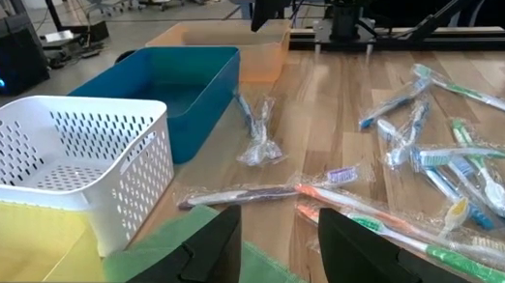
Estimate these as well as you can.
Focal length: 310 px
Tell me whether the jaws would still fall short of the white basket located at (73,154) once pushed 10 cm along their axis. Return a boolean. true
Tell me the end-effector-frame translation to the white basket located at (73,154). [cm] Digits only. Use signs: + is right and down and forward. (-23.8, 5.7, 27.9)
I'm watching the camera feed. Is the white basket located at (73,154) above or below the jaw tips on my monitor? above
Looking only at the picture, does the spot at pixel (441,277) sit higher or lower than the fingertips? lower
